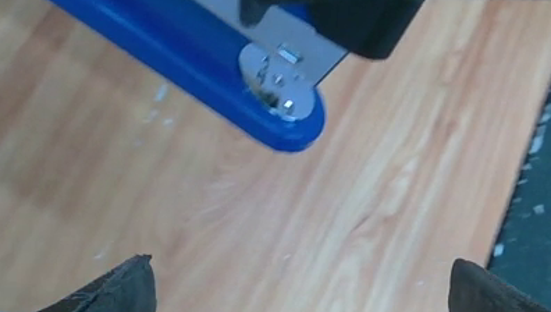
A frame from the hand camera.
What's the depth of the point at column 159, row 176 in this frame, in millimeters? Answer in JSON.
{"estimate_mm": 283}
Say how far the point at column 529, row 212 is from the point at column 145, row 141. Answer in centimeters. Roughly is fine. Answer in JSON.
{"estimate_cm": 24}
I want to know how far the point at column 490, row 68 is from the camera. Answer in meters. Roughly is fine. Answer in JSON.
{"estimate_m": 0.38}
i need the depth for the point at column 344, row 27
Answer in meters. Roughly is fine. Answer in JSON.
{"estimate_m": 0.15}
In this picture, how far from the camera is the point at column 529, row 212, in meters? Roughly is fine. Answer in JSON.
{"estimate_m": 0.37}
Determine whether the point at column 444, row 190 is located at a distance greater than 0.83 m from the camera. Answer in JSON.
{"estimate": false}
